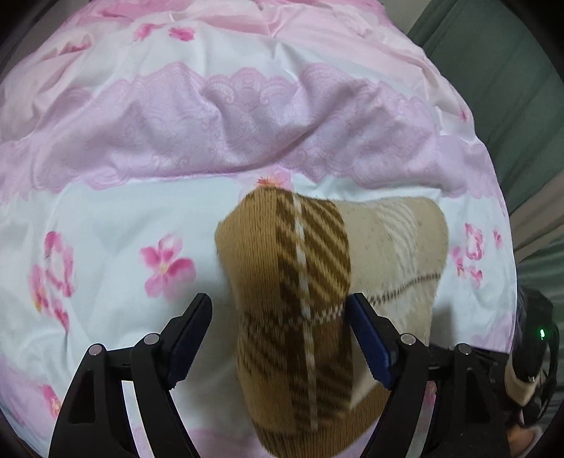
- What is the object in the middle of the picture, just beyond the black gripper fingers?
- It is a crumpled piece of tan and brown fabric with a striped, plaid-like pattern.
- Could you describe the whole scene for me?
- A crumpled tan and brown patterned cloth lies on a white fabric cover decorated with pink flowers and a lacy pinkish band. Two black gripper fingers with ridged edges reach in from the bottom, and part of another black device shows at the right edge. Some greenish-grey fabric is visible in the upper right corner.
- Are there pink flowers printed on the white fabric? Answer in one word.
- Yes
- In this photo, does the point at (120, 252) lie less than 6 cm from the point the shot was taken from? Format: JSON
- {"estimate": false}
- How far does the bed cover @ (106, 218) lie from the point of view of this shot? (in cm) Format: JSON
- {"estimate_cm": 15.2}
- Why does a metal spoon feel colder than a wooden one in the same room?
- Metal conducts heat away from your hand faster than wood does, so it feels colder even at the same temperature.
- Identify the one closer to the camera: the point at (165, 177) or the point at (450, 187). Format: JSON
- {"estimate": "point at (165, 177)"}
